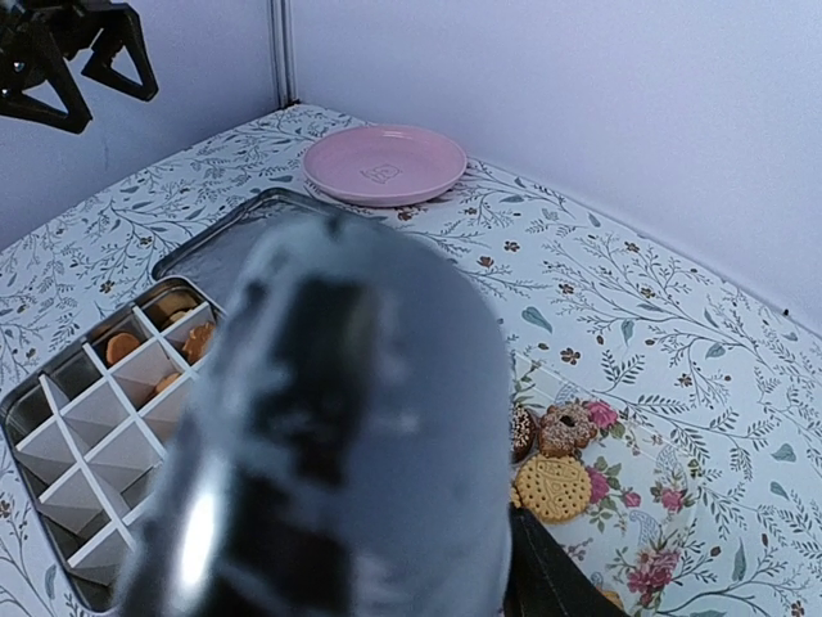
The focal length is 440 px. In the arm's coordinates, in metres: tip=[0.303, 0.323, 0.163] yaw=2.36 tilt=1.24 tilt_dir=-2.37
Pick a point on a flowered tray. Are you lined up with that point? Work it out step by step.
Flowered tray: at (626, 540)
Where the gripper would land, going straight down: (408, 606)
Offset right in the image: about 0.136 m
Offset up in the image: about 0.026 m
Image right, in the arm's axes = (cos(yaw), sin(yaw)) = (cos(2.36), sin(2.36)) = (-0.710, 0.704)
Image up, in the arm's axes = (-sin(yaw), cos(yaw)) = (-0.704, -0.710)
Move = offset right * image right + offset up * image up = 0.136 * (-0.710, 0.704) + 0.026 * (-0.704, -0.710) = (-0.115, 0.077) m
Target = tip + move = (0.303, 0.323) + (-0.115, 0.077) = (0.188, 0.400) m
Length of the move = sqrt((-0.115)^2 + 0.077^2) = 0.138 m
Lined up (within 0.02 m)? 0.138 >= 0.02, so no
